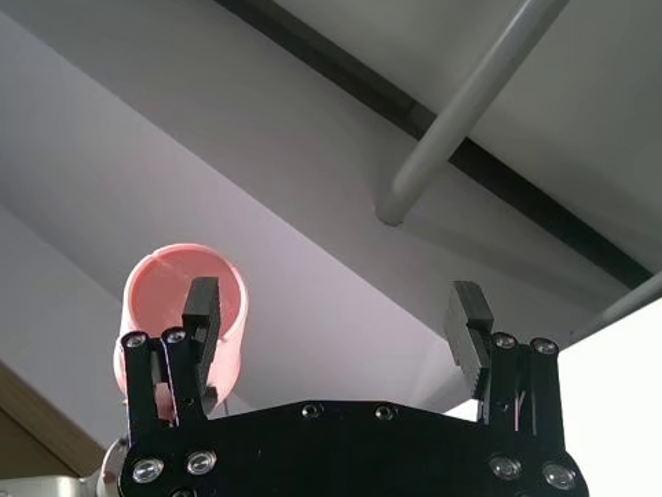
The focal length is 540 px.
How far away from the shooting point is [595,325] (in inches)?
32.91

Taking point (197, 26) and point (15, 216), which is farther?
point (15, 216)

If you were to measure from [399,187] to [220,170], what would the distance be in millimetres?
267

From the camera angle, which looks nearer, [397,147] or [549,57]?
[549,57]

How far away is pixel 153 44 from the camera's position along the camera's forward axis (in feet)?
2.906

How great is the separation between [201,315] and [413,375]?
0.703 metres

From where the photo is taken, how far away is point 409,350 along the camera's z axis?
0.789 metres

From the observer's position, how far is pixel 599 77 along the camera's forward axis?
2.610ft

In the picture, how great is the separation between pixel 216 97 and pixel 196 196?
175 millimetres

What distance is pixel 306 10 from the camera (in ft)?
3.193

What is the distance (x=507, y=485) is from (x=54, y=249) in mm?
1259

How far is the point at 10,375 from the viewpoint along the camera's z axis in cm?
103.0

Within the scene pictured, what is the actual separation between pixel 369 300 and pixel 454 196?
29.8 centimetres

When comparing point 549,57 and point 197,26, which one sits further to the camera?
point 197,26

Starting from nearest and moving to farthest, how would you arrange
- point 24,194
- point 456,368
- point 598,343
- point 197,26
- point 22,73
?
point 598,343 → point 456,368 → point 22,73 → point 197,26 → point 24,194

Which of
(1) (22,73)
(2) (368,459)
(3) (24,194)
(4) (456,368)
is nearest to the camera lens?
(2) (368,459)

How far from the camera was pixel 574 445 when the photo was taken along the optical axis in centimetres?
43.9

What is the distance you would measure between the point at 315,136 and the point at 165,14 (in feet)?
1.199

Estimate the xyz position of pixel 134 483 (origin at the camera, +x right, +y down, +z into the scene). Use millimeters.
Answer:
(-38, 45, 104)

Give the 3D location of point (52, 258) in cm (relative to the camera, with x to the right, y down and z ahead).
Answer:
(-62.1, 2.2, 117.4)

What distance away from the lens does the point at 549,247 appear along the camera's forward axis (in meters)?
0.974

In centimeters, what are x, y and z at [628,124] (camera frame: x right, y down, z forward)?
(43.7, -18.3, 81.4)

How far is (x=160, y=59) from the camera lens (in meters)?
0.871
